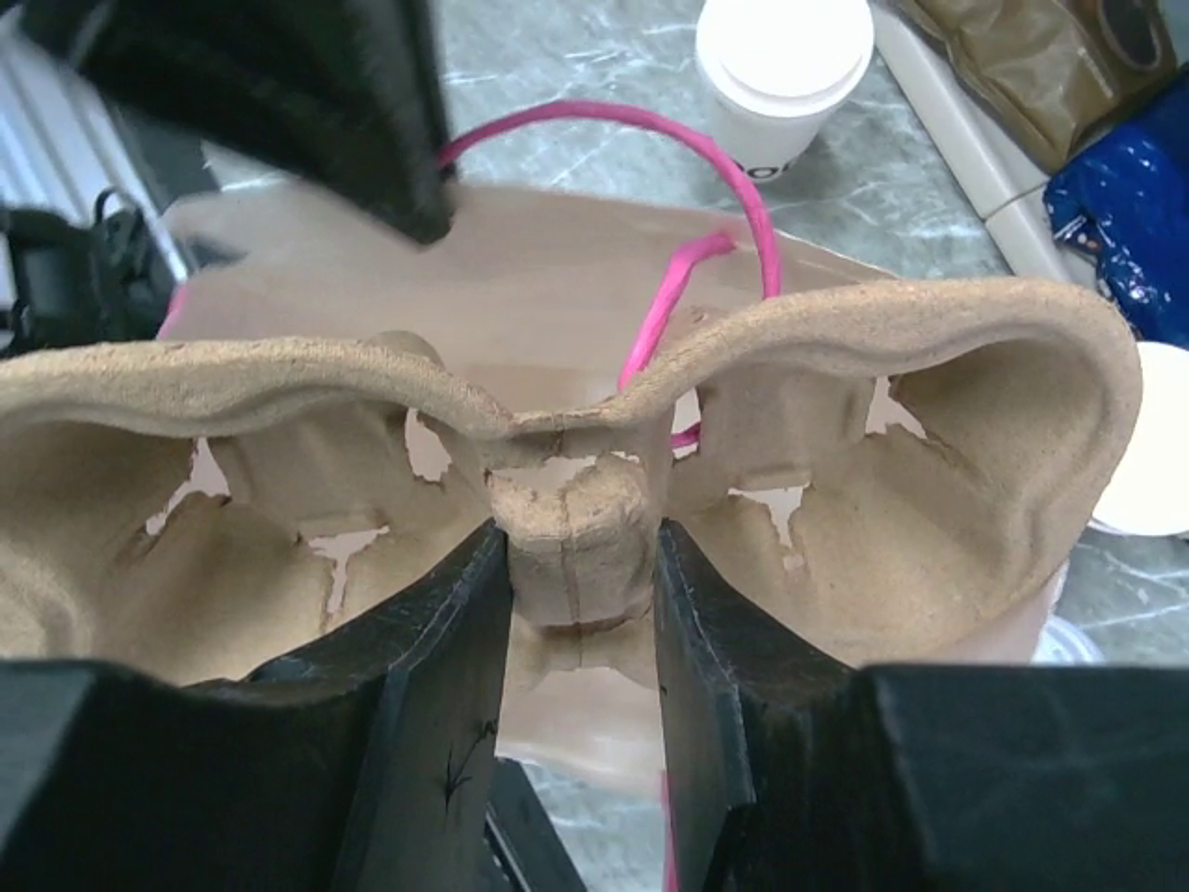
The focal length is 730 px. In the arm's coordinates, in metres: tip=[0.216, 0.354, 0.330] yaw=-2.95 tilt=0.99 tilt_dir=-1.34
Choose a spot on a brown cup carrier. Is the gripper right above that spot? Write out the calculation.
Brown cup carrier: at (922, 537)
Going straight down, the gripper lands at: (632, 529)
Error right in the image ~ 0.070 m
Error up in the image ~ 0.000 m
Image right, in the arm's axes = (cos(yaw), sin(yaw)) = (cos(-2.95), sin(-2.95)) = (-0.982, -0.190)
Image up, in the arm's axes = (-sin(yaw), cos(yaw)) = (0.190, -0.982)
Move = error right * image right + error up * image up = 0.070 * (-0.982, -0.190) + 0.000 * (0.190, -0.982) = (-0.069, -0.013) m
New position = tip + move = (0.216, 0.354) + (-0.069, -0.013) = (0.147, 0.341) m
Distance to move = sqrt((-0.069)**2 + (-0.013)**2) = 0.070 m
Lined up (within 0.02 m)? 0.070 >= 0.02, so no
